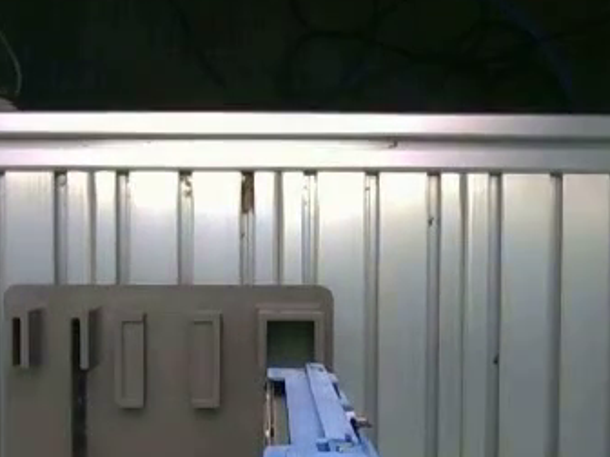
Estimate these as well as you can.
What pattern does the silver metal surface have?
Parallel straight grooves

Tell me which of the fixture at (155, 428) and the surface at (153, 49) is more distant from the lens. Answer in a sentence.
Comparing the fixture at (155, 428) with the surface at (153, 49), the object at greater depth is the surface at (153, 49).

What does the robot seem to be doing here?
It seems to be working at the square opening in a flat panel, perhaps inserting or removing a part.

So which is further, the surface at (122, 68) or the surface at (133, 369)? Answer in a sentence.
Of the surface at (122, 68) and the surface at (133, 369), the one farther from the camera is the surface at (122, 68).

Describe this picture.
A blue tool or gripper reaches to a square opening in a grey-brown panel with several raised slots, which rests on a grooved silver metal surface with a dark area beyond it.

How far into the scene is the surface at (169, 165), counting from the camera? Answer in a sentence.
Measured from the camera, the surface at (169, 165) is 0.460 meters away.

The surface at (111, 37) closer than 0.5 meters to the lens?
no

